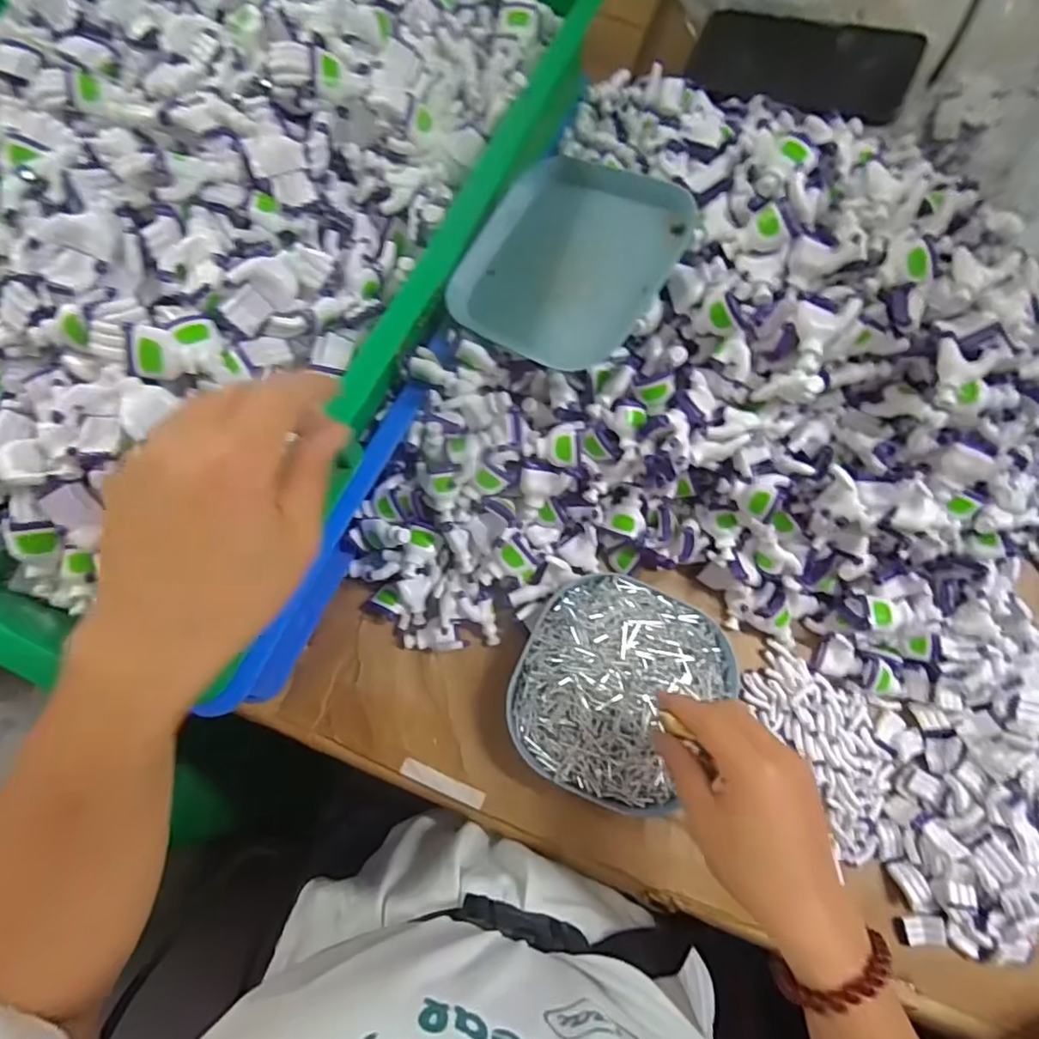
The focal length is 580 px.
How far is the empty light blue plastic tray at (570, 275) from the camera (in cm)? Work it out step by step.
Endpoints: (627, 170), (513, 353)
Real span ≈ 14.2 cm
Span in pixels = √((627 − 513)² + (353 − 170)²) = 216 px
Distance = focal length × real span ÷ span in pixels = 580 × 14.2 ÷ 216 = 38.1 cm
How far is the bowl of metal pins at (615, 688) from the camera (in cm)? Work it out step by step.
Endpoints: (668, 596), (570, 792)
Real span ≈ 14.8 cm
Span in pixels = √((668 − 570)² + (792 − 596)²) = 219 px
Distance = focal length × real span ÷ span in pixels = 580 × 14.8 ÷ 219 = 39.2 cm
